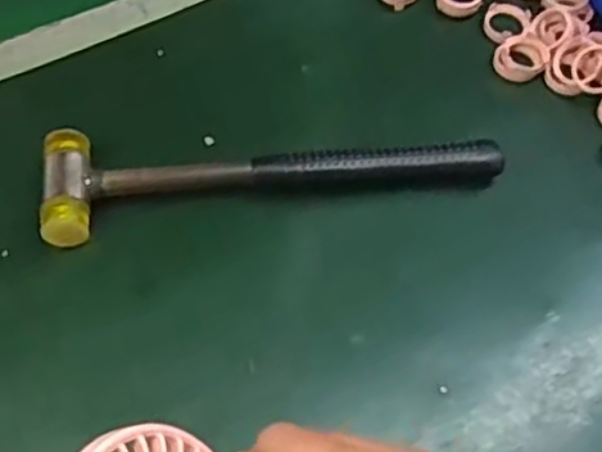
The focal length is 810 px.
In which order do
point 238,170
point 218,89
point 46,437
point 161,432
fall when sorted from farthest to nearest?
1. point 218,89
2. point 238,170
3. point 46,437
4. point 161,432

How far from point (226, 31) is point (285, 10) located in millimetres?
41

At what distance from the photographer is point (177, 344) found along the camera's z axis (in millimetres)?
389

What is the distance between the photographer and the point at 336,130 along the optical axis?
1.520ft

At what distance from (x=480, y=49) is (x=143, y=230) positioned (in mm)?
233

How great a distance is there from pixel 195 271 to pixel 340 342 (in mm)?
80

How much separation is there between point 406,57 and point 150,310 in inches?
8.63

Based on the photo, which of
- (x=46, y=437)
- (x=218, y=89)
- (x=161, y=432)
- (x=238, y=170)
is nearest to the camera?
(x=161, y=432)

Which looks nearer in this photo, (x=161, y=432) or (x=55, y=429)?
(x=161, y=432)

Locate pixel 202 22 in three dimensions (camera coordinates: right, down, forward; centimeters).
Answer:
(-6.0, -12.4, 49.2)

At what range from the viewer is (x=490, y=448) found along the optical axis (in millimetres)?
369

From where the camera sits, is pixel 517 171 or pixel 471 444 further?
pixel 517 171

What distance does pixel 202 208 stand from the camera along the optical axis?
41.7 cm

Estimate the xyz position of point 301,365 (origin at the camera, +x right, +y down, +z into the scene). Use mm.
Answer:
(0, 67, 386)

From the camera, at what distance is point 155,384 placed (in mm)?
378

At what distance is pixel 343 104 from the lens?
1.548 ft

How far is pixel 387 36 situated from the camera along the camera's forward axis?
0.50 meters

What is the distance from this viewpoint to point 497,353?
39.4 cm

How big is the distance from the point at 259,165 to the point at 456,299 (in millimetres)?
121

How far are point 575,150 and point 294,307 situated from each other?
189mm

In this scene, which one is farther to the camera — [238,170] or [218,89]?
[218,89]

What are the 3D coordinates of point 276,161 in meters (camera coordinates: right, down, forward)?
(-0.013, -0.034, 0.423)

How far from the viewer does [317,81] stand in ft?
1.56
